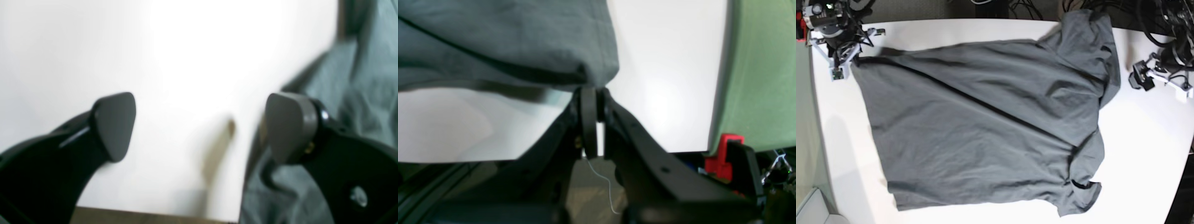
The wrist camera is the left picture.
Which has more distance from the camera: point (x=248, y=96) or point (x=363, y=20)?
point (x=363, y=20)

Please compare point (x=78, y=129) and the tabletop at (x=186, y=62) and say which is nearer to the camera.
point (x=78, y=129)

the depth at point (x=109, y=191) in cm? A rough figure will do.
12 cm

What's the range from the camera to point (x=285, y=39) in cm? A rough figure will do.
13 cm

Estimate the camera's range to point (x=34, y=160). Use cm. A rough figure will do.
5 cm

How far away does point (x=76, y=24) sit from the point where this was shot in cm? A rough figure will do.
10 cm

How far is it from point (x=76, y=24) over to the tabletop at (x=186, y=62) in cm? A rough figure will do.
7 cm

